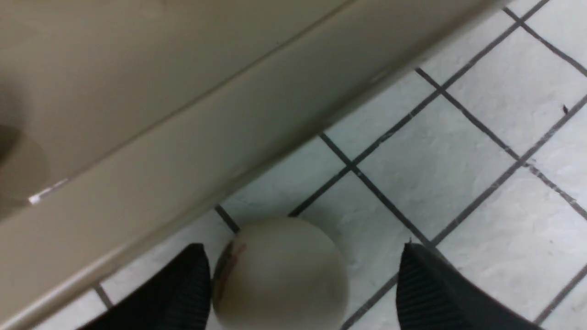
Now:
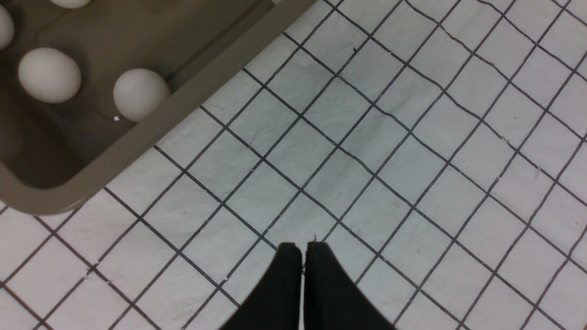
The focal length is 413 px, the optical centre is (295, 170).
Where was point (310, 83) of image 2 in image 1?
[457, 171]
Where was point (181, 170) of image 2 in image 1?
out of view
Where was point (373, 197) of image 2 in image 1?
out of view
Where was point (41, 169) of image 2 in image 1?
out of view
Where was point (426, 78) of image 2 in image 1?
out of view
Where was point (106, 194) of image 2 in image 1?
out of view
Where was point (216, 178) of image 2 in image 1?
out of view
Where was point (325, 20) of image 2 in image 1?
[500, 43]
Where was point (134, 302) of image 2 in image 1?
out of view
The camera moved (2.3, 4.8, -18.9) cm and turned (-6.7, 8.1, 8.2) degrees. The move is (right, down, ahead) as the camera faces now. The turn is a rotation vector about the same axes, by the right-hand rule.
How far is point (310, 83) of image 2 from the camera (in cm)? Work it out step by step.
In image 1: (457, 171)
Lens distortion: small
Corrected for the turn = (457, 171) rotated by (6.7, -8.1, -8.2) degrees = (389, 105)
Parallax in x = 389 - 310 = 79 px
Pixels from centre = 389 - 295 = 94 px
Depth = (focal length * move right - pixels from centre * move ahead) / parallax = (413 * 2.3 - 94 * (-18.9)) / 79 = (949.9 - (-1776.6)) / 79 = 2726.5 / 79 = 34.5 cm
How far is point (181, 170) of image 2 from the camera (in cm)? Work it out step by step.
In image 1: out of view, so can't triangulate
Depth by eye ~ 32.1 cm
